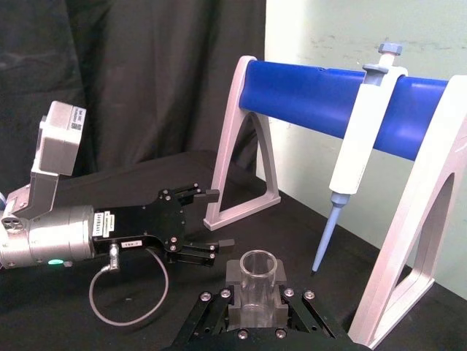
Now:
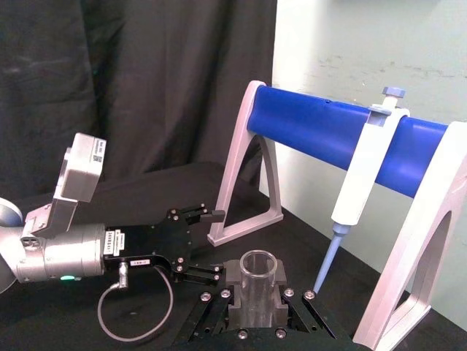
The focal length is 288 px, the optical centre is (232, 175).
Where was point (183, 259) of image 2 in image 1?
[176, 239]
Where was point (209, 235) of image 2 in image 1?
[204, 220]
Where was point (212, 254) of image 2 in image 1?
[208, 237]
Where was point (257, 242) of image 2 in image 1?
[255, 224]
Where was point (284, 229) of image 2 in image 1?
[282, 212]
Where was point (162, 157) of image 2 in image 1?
[155, 146]
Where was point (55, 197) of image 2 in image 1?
[33, 170]
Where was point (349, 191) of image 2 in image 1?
[346, 158]
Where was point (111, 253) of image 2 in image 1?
[100, 234]
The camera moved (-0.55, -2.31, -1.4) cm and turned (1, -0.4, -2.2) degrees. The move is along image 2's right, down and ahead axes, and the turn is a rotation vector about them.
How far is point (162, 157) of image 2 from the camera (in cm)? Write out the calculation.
Match in image 1: (155, 146)
Lens distortion: small
Without the rotation = (155, 146) rotated by (-1, 0.4, 2.2) degrees = (158, 148)
Parallax in y = 148 - 157 = -9 px, too small to triangulate
Depth: about 78.9 cm
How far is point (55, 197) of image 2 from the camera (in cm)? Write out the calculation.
Match in image 1: (33, 170)
Lens distortion: small
Without the rotation = (33, 170) rotated by (-1, 0.4, 2.2) degrees = (36, 167)
Parallax in y = 167 - 197 = -30 px
Pixels from centre = 167 - 175 = -8 px
Depth = (focal length * move down - pixels from centre * move ahead) / parallax = (288 * (-2.31) - (-8) * (-1.4)) / (-30) = (-665.28 - 11.2) / (-30) = -676.48 / (-30) = 22.5 cm
